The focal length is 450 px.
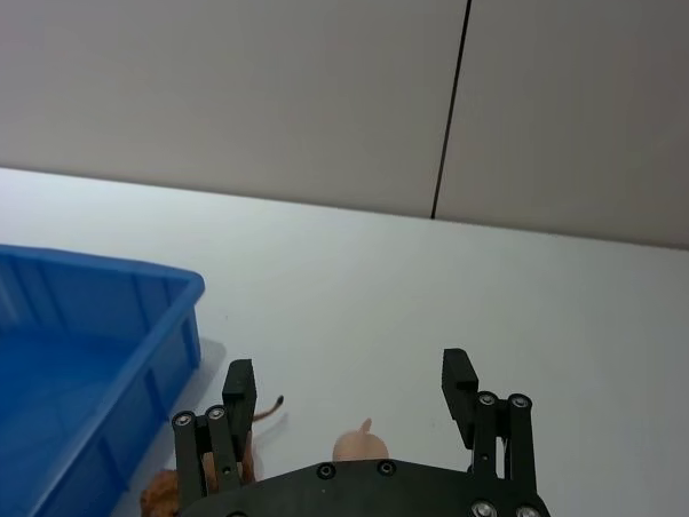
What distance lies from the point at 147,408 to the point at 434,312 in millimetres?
241

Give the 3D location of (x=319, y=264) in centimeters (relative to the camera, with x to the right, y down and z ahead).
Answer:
(-2.4, 0.6, 44.9)

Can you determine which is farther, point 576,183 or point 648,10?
point 576,183

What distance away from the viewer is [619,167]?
0.47 m

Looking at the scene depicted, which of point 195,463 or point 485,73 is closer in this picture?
point 195,463

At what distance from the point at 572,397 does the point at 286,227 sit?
1.047 feet

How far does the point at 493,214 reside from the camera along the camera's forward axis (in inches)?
20.72

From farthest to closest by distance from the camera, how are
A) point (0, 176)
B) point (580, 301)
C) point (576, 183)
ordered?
point (0, 176)
point (576, 183)
point (580, 301)

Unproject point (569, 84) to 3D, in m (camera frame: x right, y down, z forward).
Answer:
(0.218, -0.170, 0.436)

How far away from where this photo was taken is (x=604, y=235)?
514 mm

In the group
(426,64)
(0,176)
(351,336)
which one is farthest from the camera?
(0,176)

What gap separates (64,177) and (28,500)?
0.51m

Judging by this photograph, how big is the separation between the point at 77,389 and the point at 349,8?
407 millimetres

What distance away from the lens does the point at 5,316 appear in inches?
13.44

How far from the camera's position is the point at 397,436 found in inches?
11.61

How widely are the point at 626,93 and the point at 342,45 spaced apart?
0.28 m

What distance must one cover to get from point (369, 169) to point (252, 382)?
15.45 inches

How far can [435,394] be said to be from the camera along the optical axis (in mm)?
325

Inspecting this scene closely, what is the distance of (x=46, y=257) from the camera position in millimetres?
316

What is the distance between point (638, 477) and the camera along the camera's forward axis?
0.28 m

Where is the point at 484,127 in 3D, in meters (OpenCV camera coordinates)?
(0.147, -0.138, 0.473)

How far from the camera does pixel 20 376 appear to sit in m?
0.31

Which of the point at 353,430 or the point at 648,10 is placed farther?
the point at 648,10
